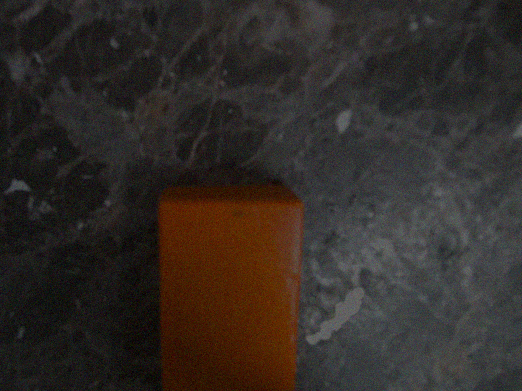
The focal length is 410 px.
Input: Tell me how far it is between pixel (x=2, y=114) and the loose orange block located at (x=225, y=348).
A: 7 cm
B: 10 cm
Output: A
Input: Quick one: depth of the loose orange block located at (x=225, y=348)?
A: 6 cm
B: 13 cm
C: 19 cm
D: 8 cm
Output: D
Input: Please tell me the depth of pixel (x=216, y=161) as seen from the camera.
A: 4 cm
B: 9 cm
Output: B
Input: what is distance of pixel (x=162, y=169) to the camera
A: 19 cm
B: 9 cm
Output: B
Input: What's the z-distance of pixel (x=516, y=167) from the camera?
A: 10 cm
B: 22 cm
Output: A
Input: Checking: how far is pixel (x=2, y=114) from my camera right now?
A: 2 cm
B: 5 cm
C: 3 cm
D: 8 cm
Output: D
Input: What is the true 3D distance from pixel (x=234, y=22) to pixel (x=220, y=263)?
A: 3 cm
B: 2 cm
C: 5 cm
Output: C
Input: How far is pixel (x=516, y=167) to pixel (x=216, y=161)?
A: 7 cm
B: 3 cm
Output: A
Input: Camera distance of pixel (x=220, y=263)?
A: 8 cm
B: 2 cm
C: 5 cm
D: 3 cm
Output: A
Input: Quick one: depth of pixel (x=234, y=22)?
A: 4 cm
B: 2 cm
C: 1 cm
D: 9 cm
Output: D
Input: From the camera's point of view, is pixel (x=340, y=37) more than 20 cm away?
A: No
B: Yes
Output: A
